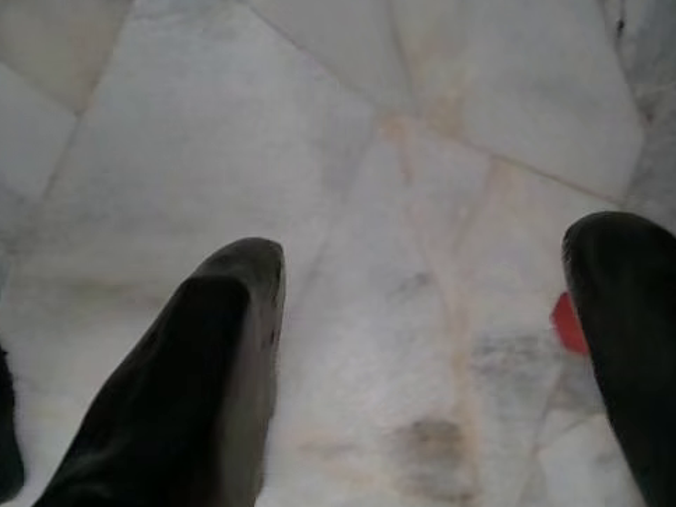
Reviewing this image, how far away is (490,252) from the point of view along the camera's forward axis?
2.208 ft

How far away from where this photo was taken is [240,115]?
653 millimetres

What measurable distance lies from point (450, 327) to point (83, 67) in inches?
20.61

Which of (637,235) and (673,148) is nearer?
(637,235)

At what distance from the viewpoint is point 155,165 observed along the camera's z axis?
0.649 meters

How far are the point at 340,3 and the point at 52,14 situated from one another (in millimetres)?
333

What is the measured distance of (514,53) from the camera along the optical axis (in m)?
0.671

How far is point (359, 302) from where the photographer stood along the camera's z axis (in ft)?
2.187

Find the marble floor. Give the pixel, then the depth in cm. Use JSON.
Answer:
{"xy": [421, 87], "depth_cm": 66.5}

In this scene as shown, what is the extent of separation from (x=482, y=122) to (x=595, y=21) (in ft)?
0.625

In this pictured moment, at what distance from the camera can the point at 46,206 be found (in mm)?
643

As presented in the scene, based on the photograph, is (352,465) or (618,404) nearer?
(618,404)

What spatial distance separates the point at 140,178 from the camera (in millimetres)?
648

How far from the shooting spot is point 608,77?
680mm

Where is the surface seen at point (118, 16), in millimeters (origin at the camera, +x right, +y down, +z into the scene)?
(-255, -275, 643)

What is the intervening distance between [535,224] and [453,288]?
4.95 inches

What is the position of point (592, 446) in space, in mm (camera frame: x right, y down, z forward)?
(308, 232, 689)

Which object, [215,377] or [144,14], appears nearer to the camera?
[215,377]
